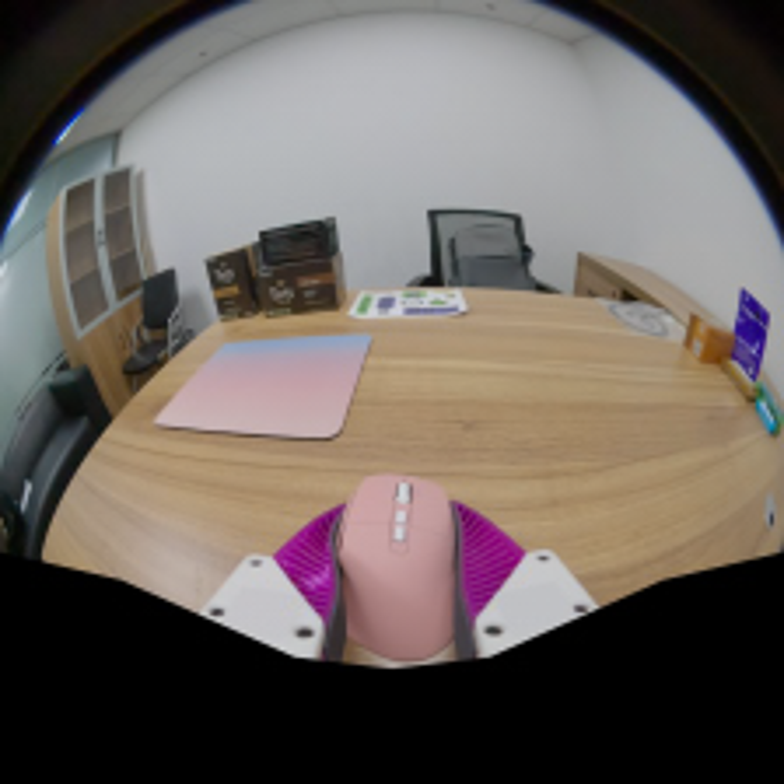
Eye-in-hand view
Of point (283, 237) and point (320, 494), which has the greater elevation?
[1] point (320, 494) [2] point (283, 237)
2
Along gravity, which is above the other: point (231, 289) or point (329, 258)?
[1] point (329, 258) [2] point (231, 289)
1
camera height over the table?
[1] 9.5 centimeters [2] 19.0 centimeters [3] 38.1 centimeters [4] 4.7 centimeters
2
